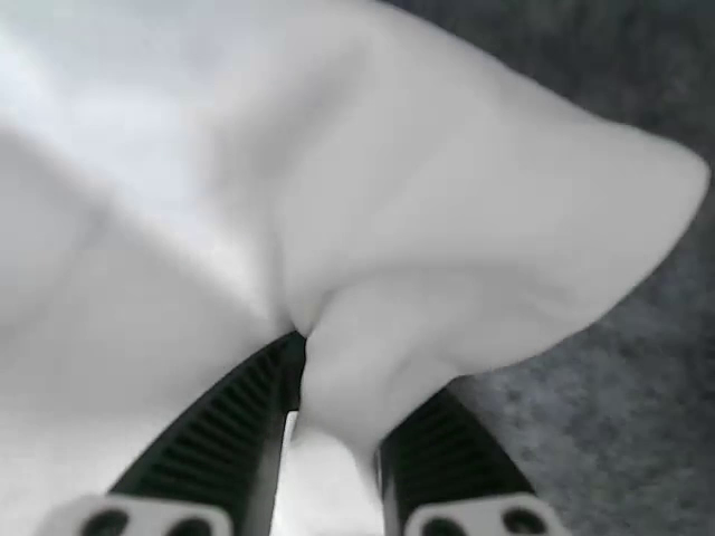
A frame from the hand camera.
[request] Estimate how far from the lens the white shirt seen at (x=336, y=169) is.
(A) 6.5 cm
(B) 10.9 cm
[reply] (B) 10.9 cm
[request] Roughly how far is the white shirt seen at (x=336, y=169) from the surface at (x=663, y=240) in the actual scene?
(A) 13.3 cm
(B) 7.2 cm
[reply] (B) 7.2 cm
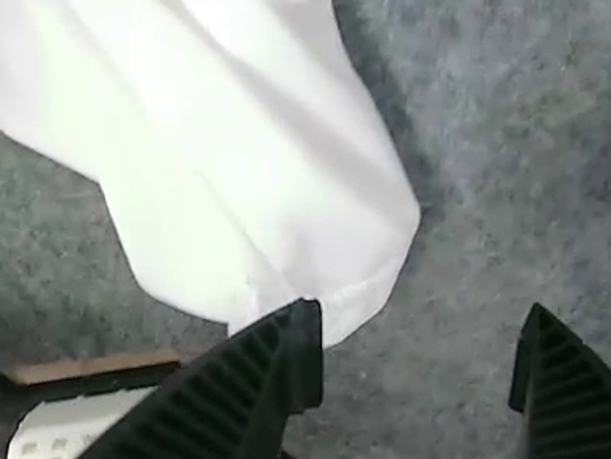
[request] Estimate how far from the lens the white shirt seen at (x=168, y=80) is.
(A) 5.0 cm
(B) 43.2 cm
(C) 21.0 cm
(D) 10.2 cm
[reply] (C) 21.0 cm
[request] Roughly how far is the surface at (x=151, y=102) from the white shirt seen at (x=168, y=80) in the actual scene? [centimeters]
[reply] 0.9 cm
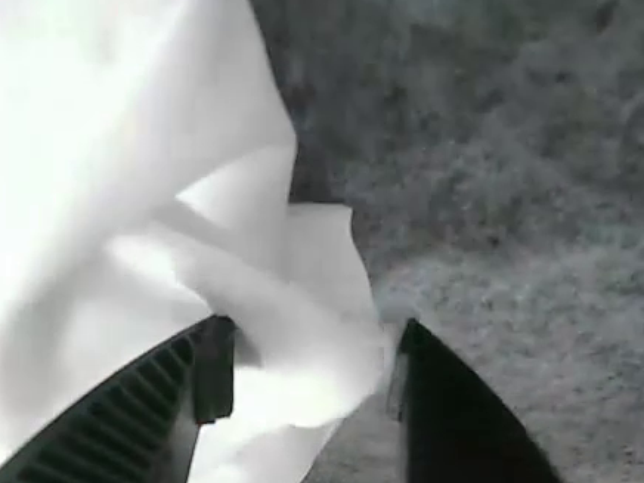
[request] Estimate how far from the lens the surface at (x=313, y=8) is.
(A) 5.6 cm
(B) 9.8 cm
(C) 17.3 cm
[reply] (B) 9.8 cm
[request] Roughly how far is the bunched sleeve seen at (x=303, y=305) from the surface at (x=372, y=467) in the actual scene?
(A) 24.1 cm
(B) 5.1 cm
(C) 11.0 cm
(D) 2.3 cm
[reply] (C) 11.0 cm
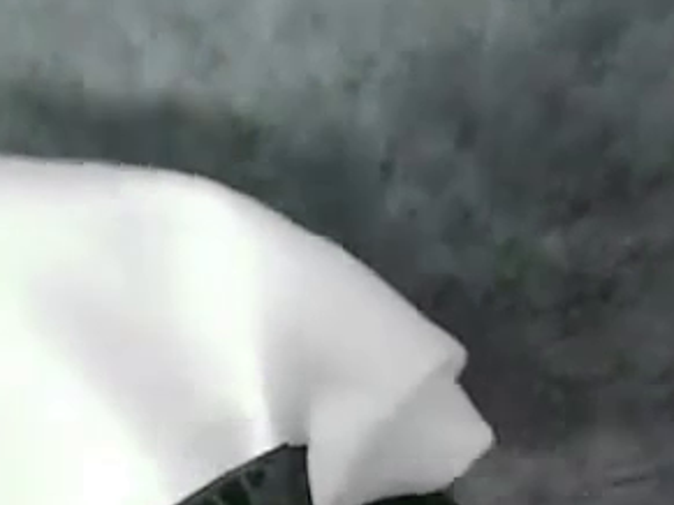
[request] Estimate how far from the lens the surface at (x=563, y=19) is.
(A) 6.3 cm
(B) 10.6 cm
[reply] (B) 10.6 cm
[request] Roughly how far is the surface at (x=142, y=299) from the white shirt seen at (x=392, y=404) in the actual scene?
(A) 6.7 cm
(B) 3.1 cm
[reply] (B) 3.1 cm
